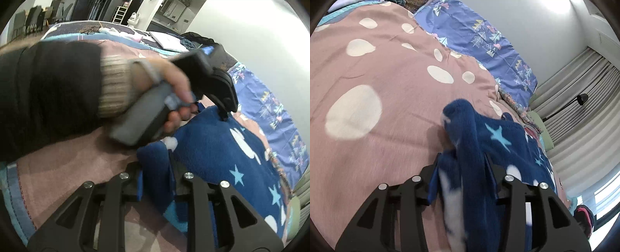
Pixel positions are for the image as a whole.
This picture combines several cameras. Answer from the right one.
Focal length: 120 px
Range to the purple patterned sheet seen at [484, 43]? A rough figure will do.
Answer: I'd estimate 83 cm.
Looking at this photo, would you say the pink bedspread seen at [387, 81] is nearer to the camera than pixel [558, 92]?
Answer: yes
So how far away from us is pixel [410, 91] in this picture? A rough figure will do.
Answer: 15 cm or so.
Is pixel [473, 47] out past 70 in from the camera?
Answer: no
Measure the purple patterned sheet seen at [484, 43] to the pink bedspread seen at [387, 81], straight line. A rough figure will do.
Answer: About 99 cm.
